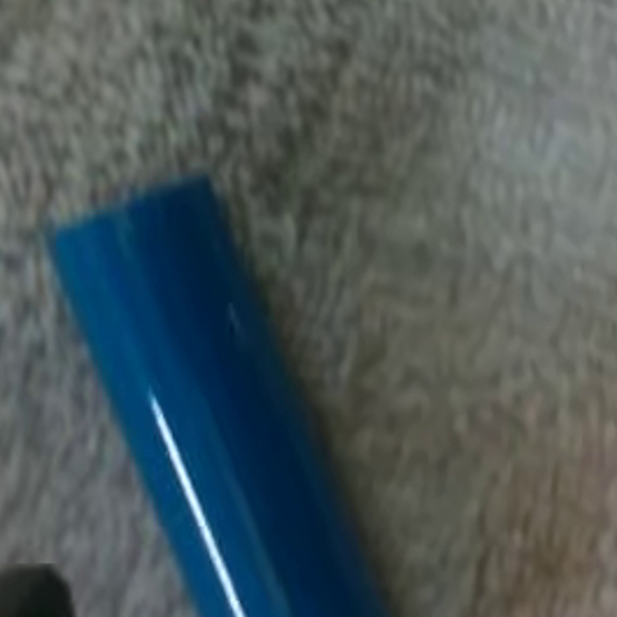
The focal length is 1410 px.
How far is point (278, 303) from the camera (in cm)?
15.3
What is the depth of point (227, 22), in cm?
15.3
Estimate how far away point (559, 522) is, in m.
0.155
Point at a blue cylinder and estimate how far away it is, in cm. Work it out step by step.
Pixel: (171, 317)
Edges: (161, 522), (321, 457)
Size in the image = √((321 − 161)² + (522 − 457)²) = 173 px
Real size ≈ 1.8 cm
Depth = focal length × real size / size in the image = 1410 × 1.8 / 173 = 14.7 cm
